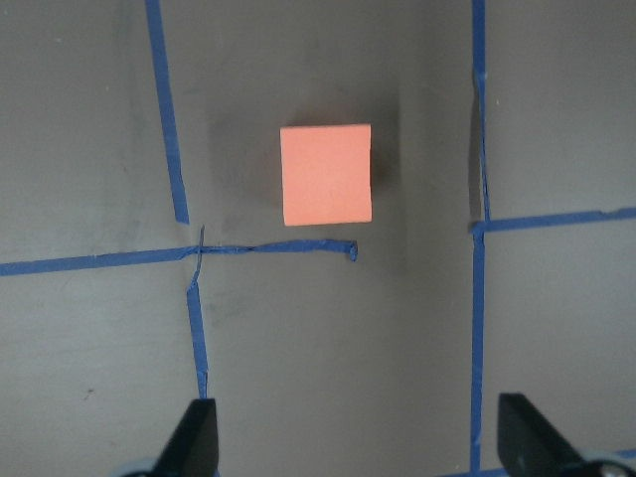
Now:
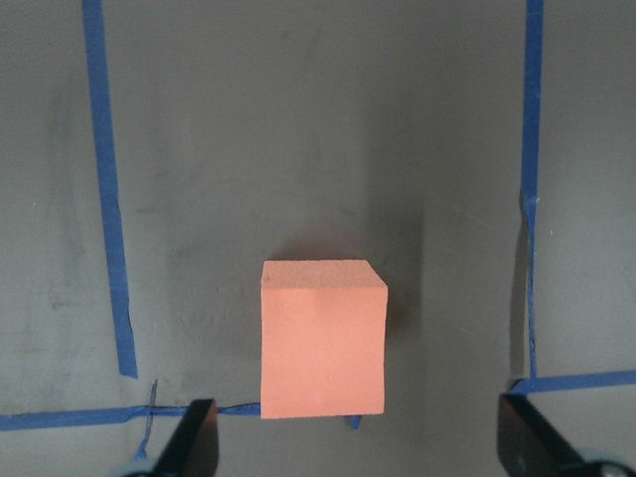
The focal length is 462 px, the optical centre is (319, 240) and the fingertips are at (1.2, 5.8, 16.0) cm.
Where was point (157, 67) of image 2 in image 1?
out of view
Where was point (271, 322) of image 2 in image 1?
[289, 156]
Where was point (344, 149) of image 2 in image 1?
[336, 40]
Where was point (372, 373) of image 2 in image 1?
[361, 190]
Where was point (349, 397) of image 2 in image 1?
[346, 207]
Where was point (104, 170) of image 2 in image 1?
[158, 61]
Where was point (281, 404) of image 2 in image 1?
[299, 215]
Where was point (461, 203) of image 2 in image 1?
[427, 79]
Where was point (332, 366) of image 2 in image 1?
[333, 185]
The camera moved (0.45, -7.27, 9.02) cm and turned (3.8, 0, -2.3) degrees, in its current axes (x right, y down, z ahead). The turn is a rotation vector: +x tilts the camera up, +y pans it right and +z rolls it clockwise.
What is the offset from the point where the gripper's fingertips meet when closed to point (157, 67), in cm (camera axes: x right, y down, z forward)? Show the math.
In image 1: out of view, so can't triangulate
Depth: about 23.9 cm
Right of the camera = (x - centre x) * depth / focal length = (157 - 319) * 23.9 / 462 = -8.4 cm
Down from the camera = (y - centre y) * depth / focal length = (67 - 240) * 23.9 / 462 = -8.9 cm
From the fingertips = (right, down, depth) - fingertips = (-8.4, -8.9, 23.9) - (1.2, 5.8, 16.0) = (-9.6, -14.7, 7.9) cm
Between the fingers? no
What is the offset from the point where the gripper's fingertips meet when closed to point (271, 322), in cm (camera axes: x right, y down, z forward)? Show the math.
In image 1: (289, 156)
Lens distortion: small
With the camera's turn undone = (289, 156) rotated by (-3.8, 0, 2.3) degrees = (292, 186)
Parallax in y = 186 - 322 = -136 px
Pixels from centre = 186 - 240 = -54 px
Depth = (focal length * move down - pixels from centre * move ahead) / parallax = (462 * (-7.27) - (-54) * 9.02) / (-136) = (-3358.74 - (-487.08)) / (-136) = -2871.66 / (-136) = 21.1 cm
Right of the camera = (x - centre x) * depth / focal length = (271 - 319) * 21.1 / 462 = -2.2 cm
Down from the camera = (y - centre y) * depth / focal length = (322 - 240) * 21.1 / 462 = 3.7 cm
From the fingertips = (right, down, depth) - fingertips = (-2.2, 3.7, 21.1) - (1.2, 5.8, 16.0) = (-3.4, -2.1, 5.1) cm
Between the fingers? no
